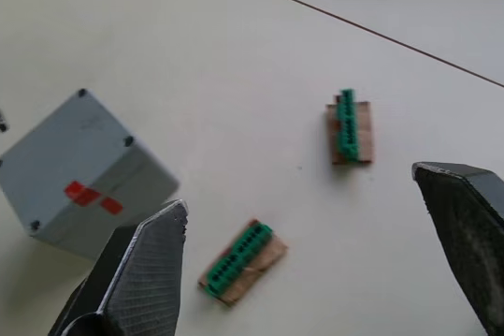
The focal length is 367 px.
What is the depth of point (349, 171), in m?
0.219
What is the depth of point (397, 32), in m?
0.267
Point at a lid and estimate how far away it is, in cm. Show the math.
Pixel: (62, 144)
Opposite edges: (10, 202), (110, 114)
Size in the image = √((110 − 10)² + (202 − 114)²) = 133 px
Physical size ≈ 6.9 cm
Depth = focal length × physical size ÷ size in the image = 367 × 6.9 ÷ 133 = 19.0 cm
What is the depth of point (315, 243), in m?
0.202
